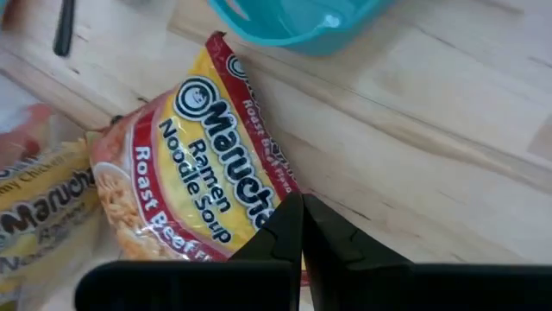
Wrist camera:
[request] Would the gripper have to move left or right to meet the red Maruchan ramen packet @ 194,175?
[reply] Looks like left.
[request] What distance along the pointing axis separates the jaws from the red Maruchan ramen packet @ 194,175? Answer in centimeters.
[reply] Looks like 2.8 cm.
